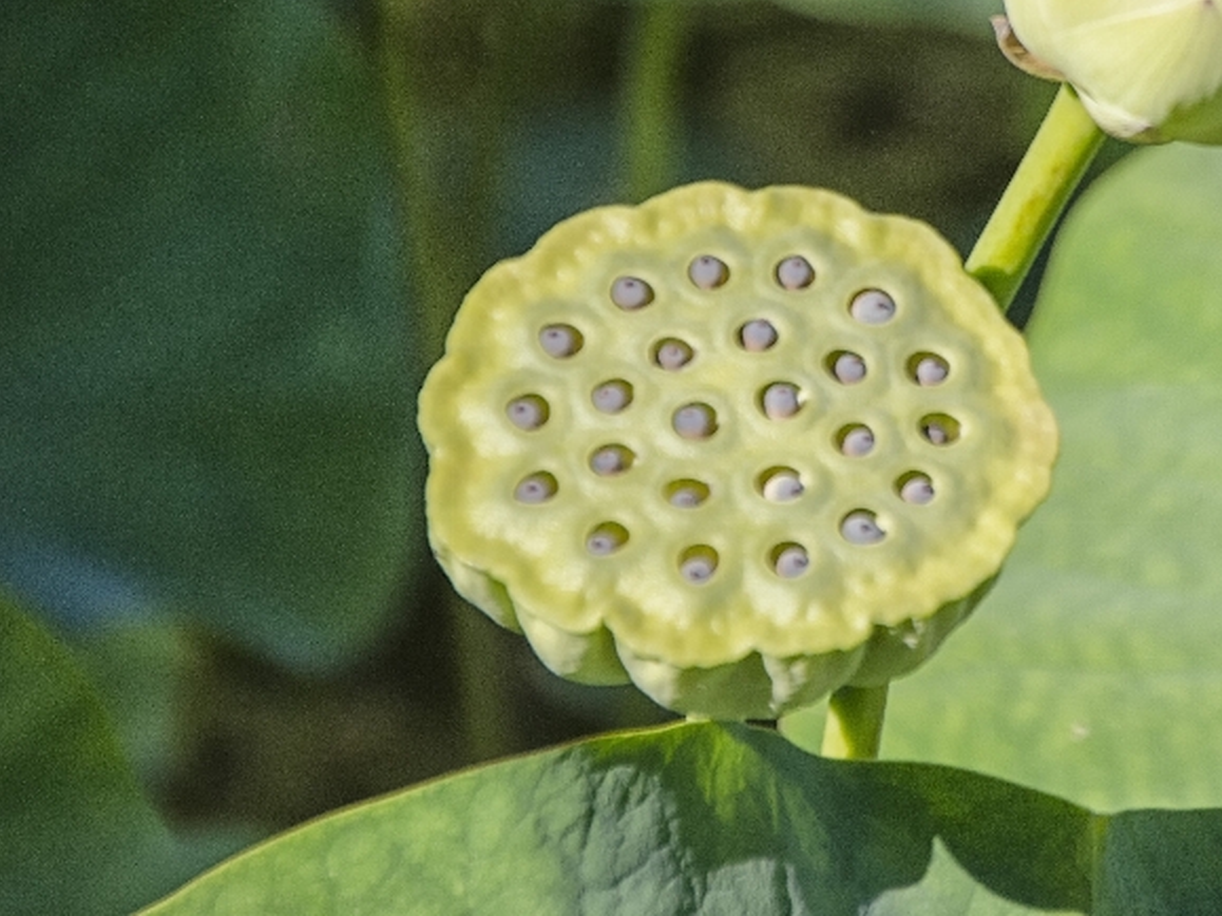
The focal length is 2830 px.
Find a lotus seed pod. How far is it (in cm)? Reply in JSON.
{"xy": [729, 444], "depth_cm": 44.7}
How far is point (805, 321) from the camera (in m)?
0.459
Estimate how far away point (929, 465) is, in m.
0.445
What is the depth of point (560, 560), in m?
0.431
